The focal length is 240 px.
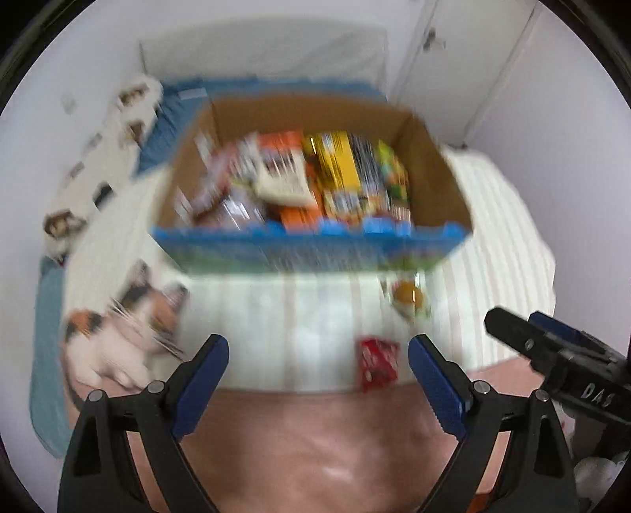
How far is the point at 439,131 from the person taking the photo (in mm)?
1761

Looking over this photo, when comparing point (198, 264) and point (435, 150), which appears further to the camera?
point (435, 150)

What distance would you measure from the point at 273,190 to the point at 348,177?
0.114 m

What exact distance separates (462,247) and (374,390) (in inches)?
9.67

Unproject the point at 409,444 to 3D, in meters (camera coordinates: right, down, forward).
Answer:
(0.125, 0.236, 0.246)

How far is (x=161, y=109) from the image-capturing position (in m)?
0.880

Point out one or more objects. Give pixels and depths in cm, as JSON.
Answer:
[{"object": "pink blanket", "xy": [316, 434], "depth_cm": 24.3}, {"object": "cardboard box", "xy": [434, 178], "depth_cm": 30.2}, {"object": "orange round sweet", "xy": [408, 296], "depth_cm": 29.5}, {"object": "blue sheet", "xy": [178, 115], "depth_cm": 89.4}, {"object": "small red snack pack", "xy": [377, 365], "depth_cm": 25.3}, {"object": "cat-print cushion", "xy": [126, 328], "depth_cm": 23.2}]

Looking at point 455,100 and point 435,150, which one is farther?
point 455,100

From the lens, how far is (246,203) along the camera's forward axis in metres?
0.266

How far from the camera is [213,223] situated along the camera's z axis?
261 millimetres

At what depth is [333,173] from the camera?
12.47 inches

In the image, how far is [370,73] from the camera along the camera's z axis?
3.877 feet

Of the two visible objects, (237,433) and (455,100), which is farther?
(455,100)

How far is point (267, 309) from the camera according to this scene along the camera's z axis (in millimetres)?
284

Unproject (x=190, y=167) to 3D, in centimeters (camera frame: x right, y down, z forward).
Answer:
(-16.5, -13.2, 26.4)

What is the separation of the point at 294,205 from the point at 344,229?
0.304ft

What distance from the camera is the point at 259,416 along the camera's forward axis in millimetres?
244

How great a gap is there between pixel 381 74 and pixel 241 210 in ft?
5.344
